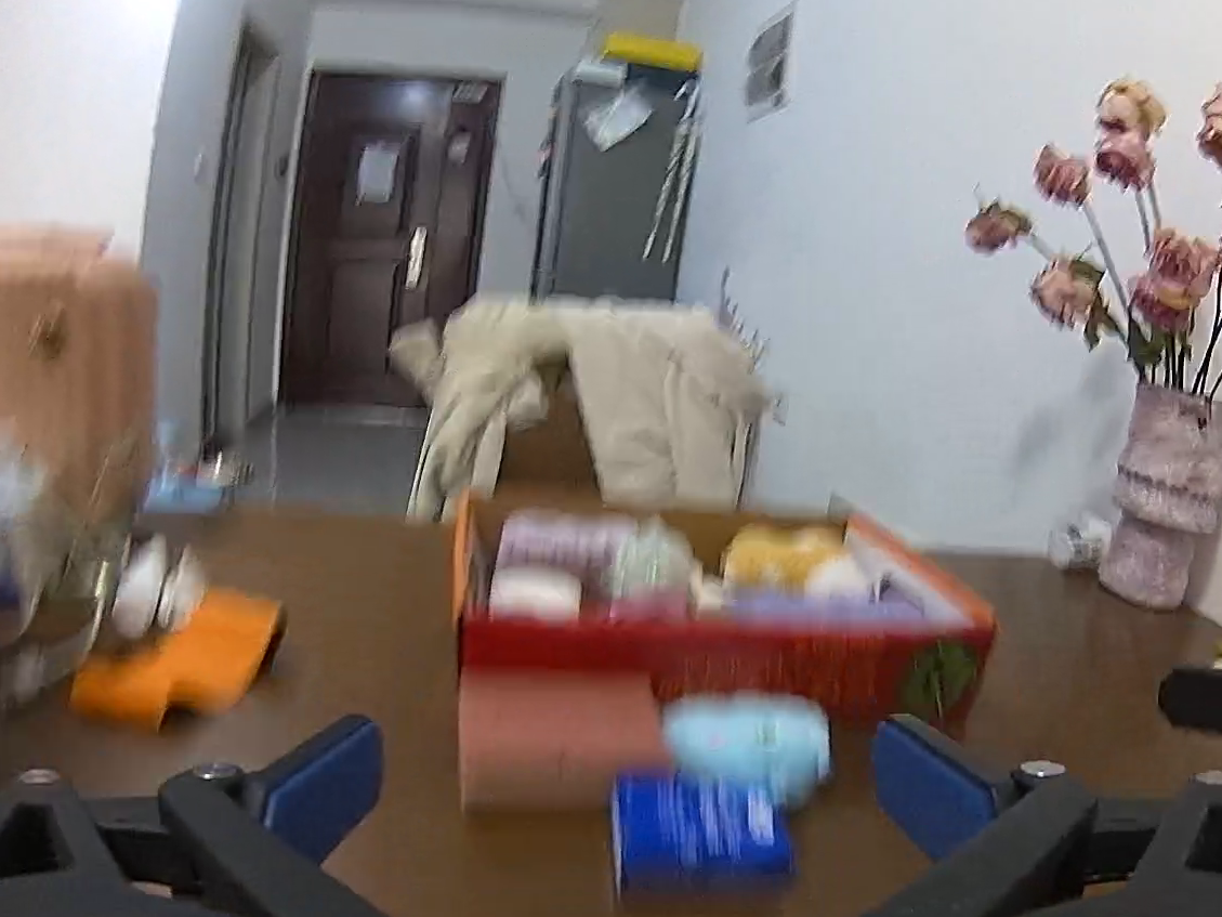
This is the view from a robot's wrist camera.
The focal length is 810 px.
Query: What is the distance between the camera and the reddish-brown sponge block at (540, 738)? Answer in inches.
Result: 14.4 in.
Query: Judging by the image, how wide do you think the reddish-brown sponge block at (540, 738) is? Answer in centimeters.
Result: 9.7 cm.
